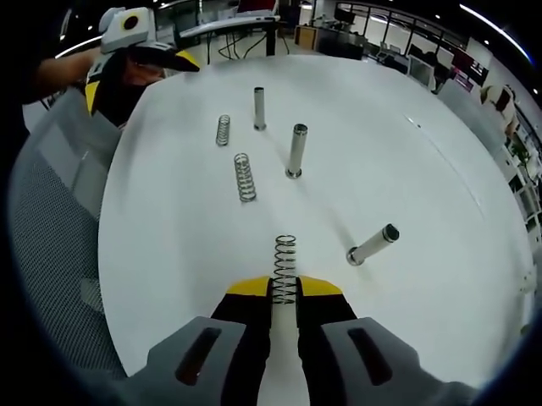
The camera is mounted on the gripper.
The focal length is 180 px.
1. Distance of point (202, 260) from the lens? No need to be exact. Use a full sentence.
The distance from the camera to point (202, 260) is 13cm.
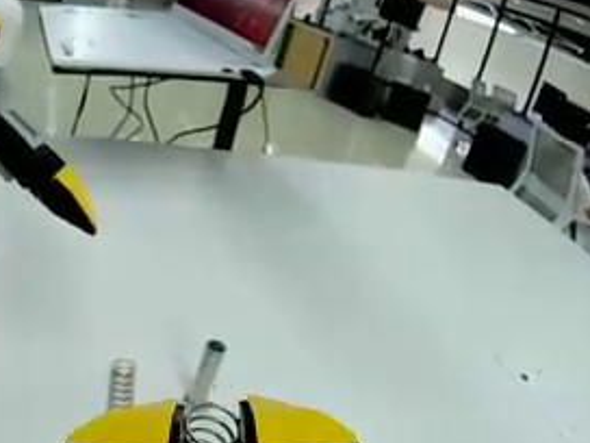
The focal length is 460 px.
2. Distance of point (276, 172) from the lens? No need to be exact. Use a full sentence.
The distance from the camera to point (276, 172) is 68cm.
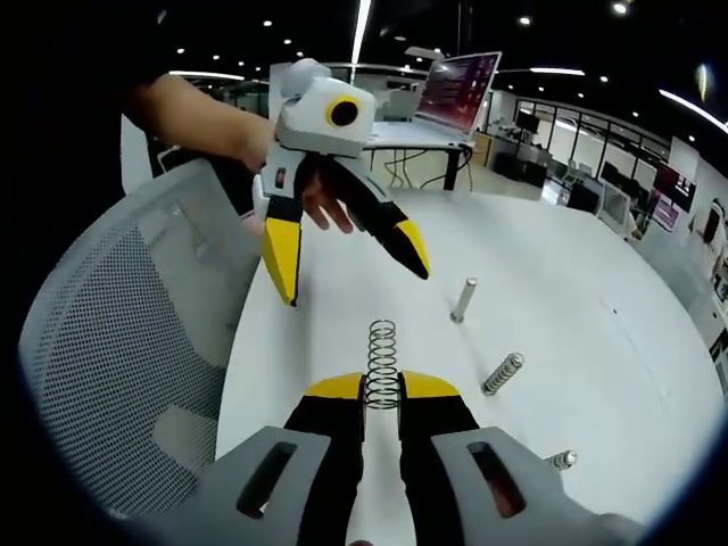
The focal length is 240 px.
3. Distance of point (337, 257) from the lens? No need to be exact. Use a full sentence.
The distance from the camera to point (337, 257) is 34cm.
